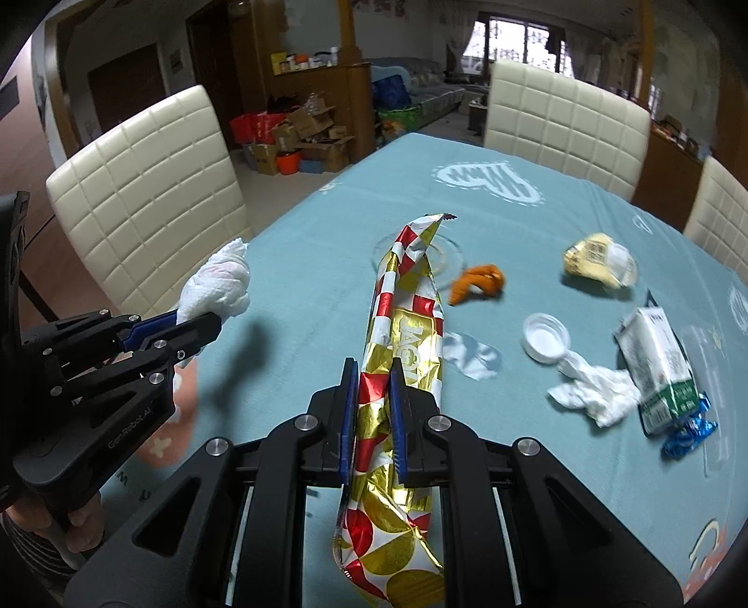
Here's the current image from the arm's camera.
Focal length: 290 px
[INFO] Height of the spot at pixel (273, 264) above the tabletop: 0.0 inches
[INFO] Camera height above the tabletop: 7.1 inches
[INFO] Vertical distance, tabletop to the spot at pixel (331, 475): 4.2 inches
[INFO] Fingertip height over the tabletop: 2.3 inches
